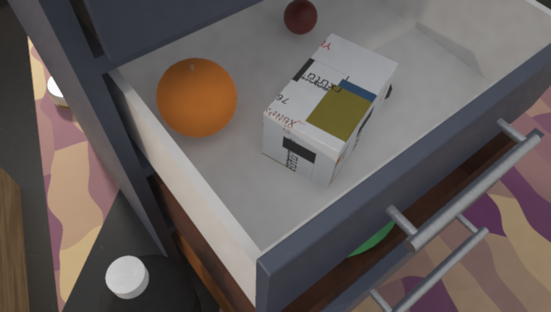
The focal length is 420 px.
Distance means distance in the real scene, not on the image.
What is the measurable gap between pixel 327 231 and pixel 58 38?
195 millimetres

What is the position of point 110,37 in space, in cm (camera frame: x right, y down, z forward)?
(-10.1, -7.3, 25.7)

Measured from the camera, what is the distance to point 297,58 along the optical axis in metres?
0.479

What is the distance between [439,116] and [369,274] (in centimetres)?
18.9

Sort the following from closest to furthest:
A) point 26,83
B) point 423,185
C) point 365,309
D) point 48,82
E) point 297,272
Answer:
point 297,272 → point 423,185 → point 365,309 → point 48,82 → point 26,83

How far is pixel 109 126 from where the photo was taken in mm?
326

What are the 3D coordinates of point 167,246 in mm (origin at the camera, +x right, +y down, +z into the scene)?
(-141, 119, 547)

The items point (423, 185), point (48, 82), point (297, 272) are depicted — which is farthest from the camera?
point (48, 82)

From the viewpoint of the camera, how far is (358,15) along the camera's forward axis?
52.5cm

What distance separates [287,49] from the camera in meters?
0.486

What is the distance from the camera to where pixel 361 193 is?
249mm

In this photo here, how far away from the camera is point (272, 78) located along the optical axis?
0.460m

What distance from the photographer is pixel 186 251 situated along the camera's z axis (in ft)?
1.883

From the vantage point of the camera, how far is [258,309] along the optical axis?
308 mm

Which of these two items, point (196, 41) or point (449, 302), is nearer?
point (196, 41)

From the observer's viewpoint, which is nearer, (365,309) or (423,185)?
(423,185)

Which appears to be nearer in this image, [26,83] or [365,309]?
[365,309]

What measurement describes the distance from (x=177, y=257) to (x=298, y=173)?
0.929 feet

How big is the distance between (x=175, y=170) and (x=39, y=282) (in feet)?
3.778

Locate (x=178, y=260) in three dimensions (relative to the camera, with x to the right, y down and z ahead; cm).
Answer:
(-14.1, 15.2, 60.4)

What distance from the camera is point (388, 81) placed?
388 millimetres

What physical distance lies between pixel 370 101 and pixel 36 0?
0.840ft

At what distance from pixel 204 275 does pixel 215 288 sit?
35 mm
